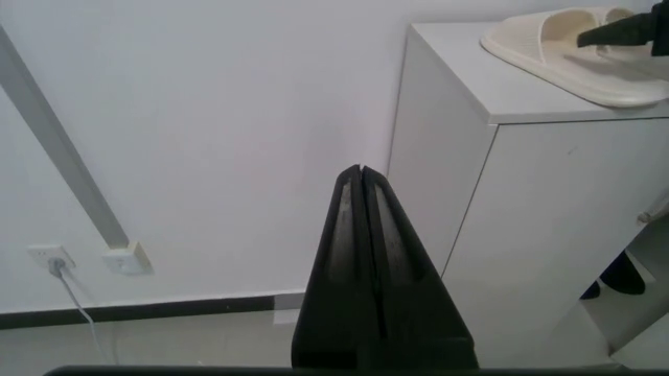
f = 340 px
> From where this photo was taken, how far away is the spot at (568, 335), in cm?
The camera is 80.3 cm from the spot at (568, 335).
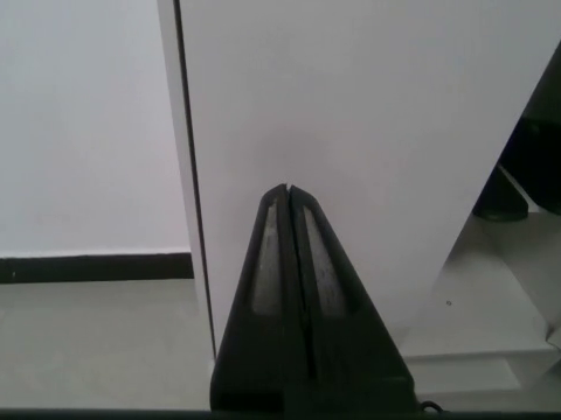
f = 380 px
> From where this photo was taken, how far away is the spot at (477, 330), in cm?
The camera is 57.6 cm from the spot at (477, 330).
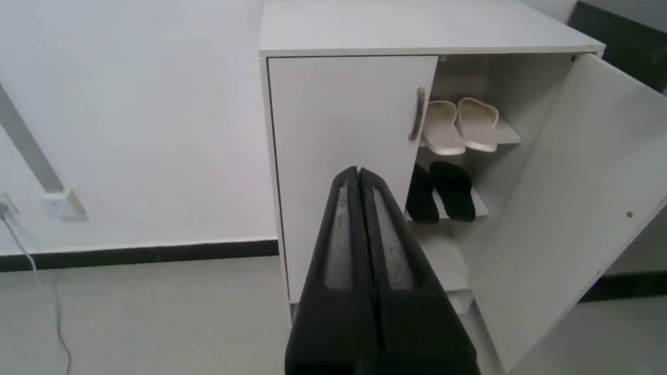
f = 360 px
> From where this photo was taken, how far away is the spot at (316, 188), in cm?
The camera is 64.5 cm from the spot at (316, 188).
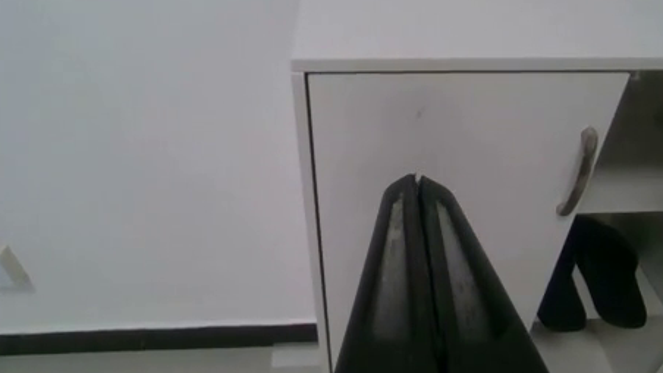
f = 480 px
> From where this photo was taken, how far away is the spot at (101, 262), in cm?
The camera is 86.7 cm from the spot at (101, 262).
